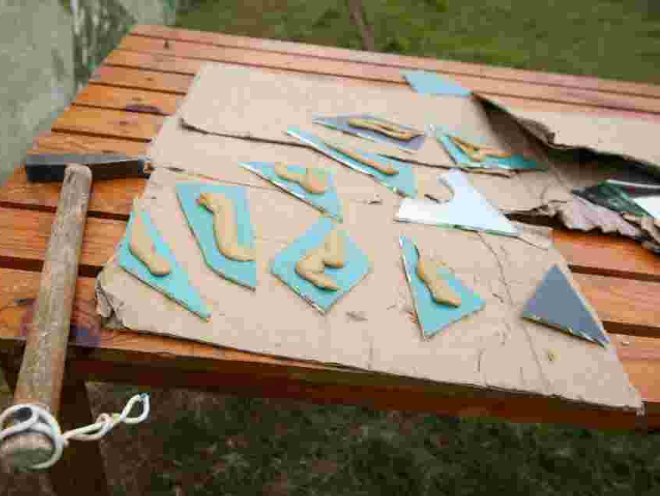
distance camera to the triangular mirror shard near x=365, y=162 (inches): 30.3
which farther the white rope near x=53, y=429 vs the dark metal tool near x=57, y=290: dark metal tool
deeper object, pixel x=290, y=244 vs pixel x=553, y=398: pixel x=290, y=244
